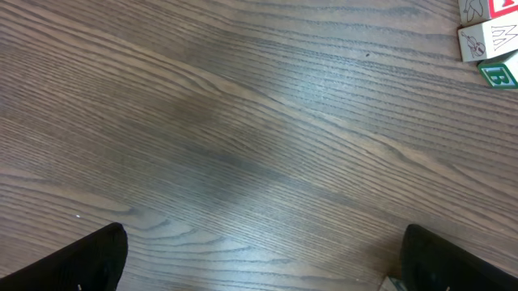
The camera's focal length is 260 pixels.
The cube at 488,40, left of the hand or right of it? right
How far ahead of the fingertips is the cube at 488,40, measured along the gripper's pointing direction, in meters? 0.165 m
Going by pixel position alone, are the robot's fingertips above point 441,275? yes
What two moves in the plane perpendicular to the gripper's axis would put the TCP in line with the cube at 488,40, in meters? right by 0.191 m / up by 0.056 m
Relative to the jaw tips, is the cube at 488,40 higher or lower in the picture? higher
